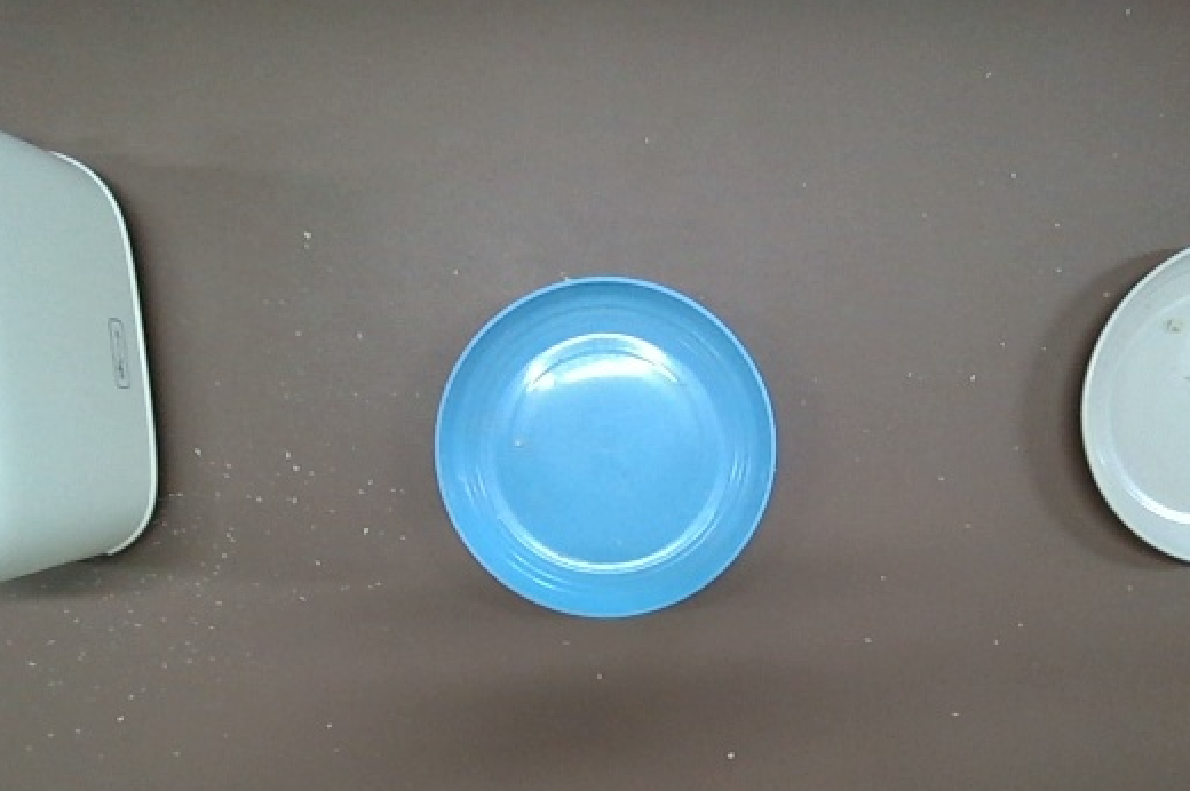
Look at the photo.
Tell me the width of the blue plate in the real world.
Answer:
Looks like 19.8 cm.
Camera distance of the blue plate?
Answer:
It's about 53.5 cm away.
